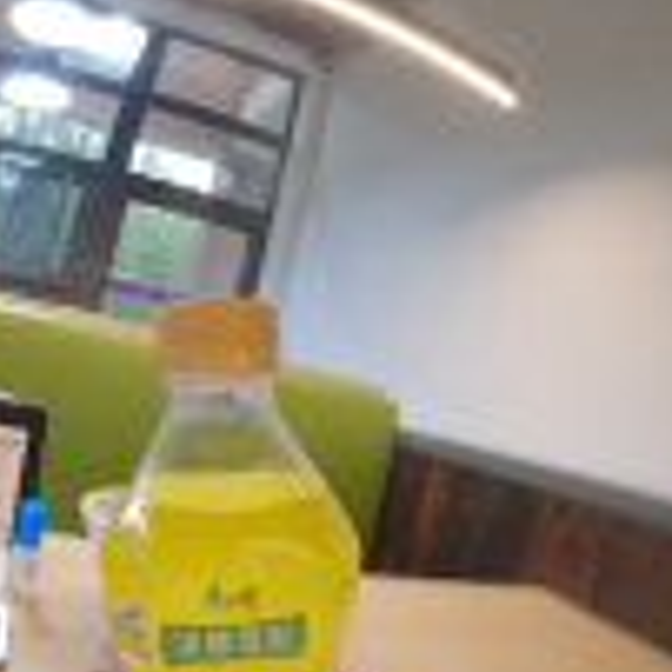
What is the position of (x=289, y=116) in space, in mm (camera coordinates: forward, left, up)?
(3249, 223, 1302)

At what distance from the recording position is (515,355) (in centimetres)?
130.6

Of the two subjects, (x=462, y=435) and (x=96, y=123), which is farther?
(x=96, y=123)

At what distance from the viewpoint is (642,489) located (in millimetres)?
895

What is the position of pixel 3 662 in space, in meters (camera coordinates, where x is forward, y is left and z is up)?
(0.292, 0.216, -0.210)

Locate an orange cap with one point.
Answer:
(222, 342)

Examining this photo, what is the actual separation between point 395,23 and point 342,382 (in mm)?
891

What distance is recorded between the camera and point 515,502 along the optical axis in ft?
3.612

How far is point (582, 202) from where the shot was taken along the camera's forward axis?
1.242 m

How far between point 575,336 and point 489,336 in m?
0.283

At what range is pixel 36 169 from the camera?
8.567ft

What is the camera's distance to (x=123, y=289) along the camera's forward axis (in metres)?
2.850

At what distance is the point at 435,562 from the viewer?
49.08 inches

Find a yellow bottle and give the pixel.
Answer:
(229,608)

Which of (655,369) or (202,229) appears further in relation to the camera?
(202,229)

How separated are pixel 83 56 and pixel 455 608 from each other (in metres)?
3.134

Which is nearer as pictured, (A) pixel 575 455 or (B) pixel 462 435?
(A) pixel 575 455

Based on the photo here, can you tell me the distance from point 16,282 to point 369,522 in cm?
212.5

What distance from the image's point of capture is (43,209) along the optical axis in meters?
2.639
